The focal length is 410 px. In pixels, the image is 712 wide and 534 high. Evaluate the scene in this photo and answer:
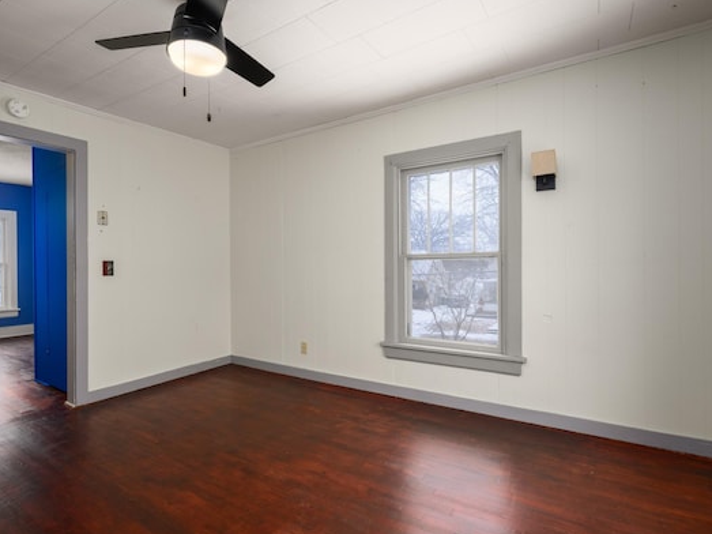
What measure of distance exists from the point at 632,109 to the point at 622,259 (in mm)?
1029

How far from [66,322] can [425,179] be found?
369 centimetres

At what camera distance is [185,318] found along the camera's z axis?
15.0ft

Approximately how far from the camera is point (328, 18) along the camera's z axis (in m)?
2.47

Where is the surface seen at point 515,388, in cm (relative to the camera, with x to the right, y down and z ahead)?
(125, 97, 339)

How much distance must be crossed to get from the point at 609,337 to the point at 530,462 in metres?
1.07

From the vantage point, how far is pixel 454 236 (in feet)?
12.2

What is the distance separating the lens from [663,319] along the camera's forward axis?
9.50ft

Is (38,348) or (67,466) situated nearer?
(67,466)

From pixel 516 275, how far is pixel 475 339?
2.19ft

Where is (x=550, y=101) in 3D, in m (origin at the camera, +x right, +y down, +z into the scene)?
(1.46, -1.25, 3.23)

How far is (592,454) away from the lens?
282cm

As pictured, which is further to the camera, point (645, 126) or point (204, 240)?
point (204, 240)

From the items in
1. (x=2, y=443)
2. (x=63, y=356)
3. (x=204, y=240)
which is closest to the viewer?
(x=2, y=443)

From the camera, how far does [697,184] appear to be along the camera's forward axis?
110 inches

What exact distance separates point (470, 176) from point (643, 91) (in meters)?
1.26

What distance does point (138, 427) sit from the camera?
3130 mm

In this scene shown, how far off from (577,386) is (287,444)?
7.06 ft

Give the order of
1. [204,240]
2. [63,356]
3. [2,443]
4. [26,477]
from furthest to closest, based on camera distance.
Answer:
[204,240]
[63,356]
[2,443]
[26,477]

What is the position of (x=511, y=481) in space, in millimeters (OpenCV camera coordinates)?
(888, 1239, 2464)

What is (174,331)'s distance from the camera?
444cm

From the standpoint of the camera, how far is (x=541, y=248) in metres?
3.28
